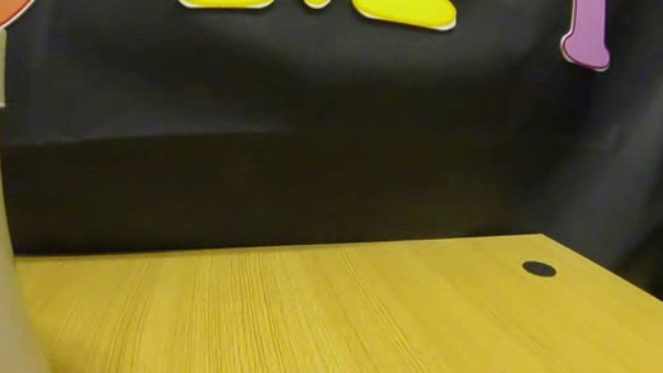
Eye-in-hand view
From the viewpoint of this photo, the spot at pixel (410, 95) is 20.8 inches away.
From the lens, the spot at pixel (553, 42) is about 22.3 inches away.
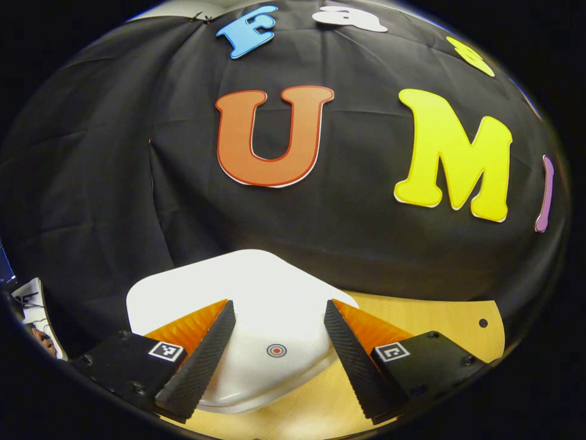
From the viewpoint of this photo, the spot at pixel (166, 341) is 2.8 inches away.
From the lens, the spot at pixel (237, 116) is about 17.1 inches away.
